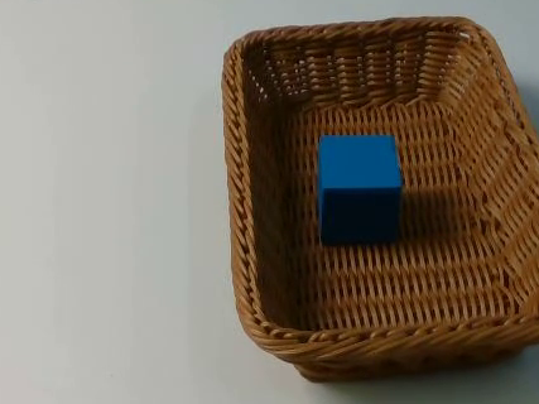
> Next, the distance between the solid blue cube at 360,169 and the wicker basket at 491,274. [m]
Approx. 0.109 m.
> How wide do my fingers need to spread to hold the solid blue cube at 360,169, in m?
Approx. 0.050 m.
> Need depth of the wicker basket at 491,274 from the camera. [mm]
Approx. 498 mm.
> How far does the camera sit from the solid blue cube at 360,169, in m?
Approx. 0.484 m.
